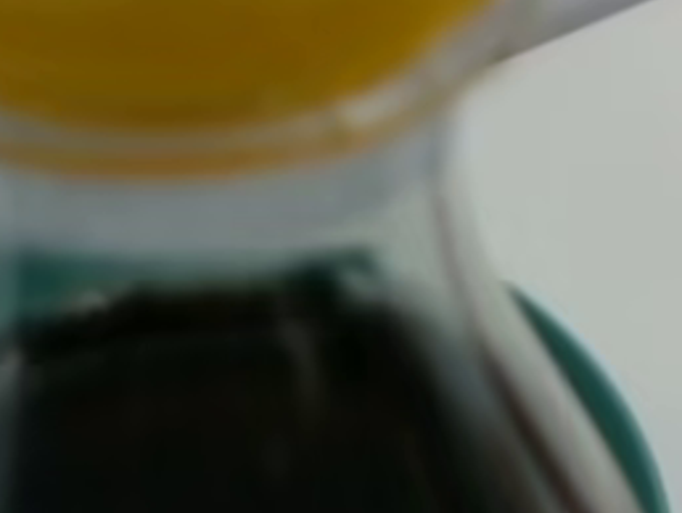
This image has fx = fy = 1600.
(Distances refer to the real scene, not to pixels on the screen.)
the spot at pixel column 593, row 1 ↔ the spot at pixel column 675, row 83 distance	6.1 centimetres.
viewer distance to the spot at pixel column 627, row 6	51.9 centimetres.
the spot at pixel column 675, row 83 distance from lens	45.8 centimetres.
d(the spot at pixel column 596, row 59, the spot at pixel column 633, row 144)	4.4 centimetres.
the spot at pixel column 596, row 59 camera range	46.6 centimetres.
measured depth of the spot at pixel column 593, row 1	50.8 centimetres.
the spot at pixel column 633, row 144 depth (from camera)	43.1 centimetres.
